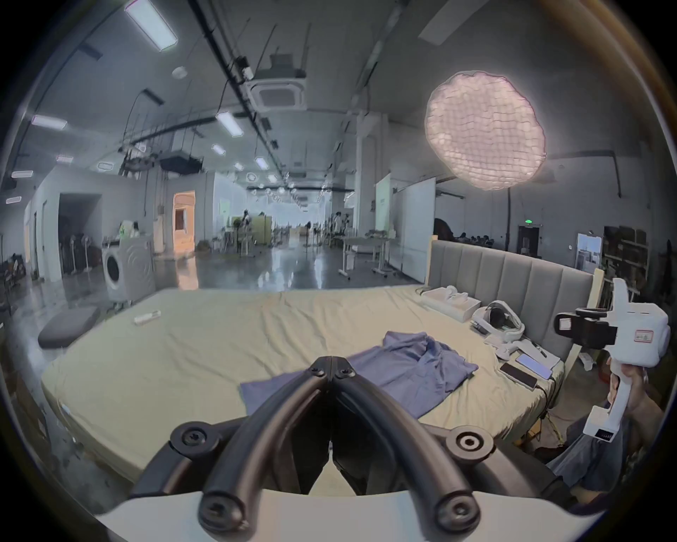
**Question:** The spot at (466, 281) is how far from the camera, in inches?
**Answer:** 40.7 inches.

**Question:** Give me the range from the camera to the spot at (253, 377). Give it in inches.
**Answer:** 16.2 inches.

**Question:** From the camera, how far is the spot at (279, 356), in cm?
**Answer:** 50.6 centimeters.

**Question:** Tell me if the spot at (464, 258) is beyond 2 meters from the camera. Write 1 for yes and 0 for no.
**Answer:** 0

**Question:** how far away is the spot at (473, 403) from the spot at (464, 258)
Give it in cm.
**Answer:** 91.5 centimeters.

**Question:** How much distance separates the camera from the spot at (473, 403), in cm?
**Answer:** 35.1 centimeters.

